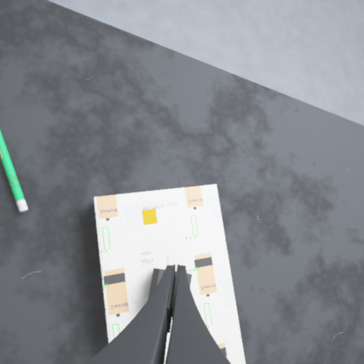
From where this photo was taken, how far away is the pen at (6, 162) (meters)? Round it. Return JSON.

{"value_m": 0.33}

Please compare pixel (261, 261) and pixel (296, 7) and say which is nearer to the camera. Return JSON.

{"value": "pixel (261, 261)"}

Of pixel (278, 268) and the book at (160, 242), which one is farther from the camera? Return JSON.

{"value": "pixel (278, 268)"}

